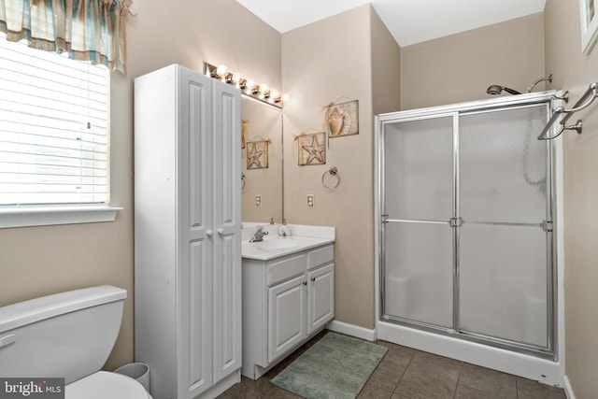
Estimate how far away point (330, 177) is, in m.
2.80
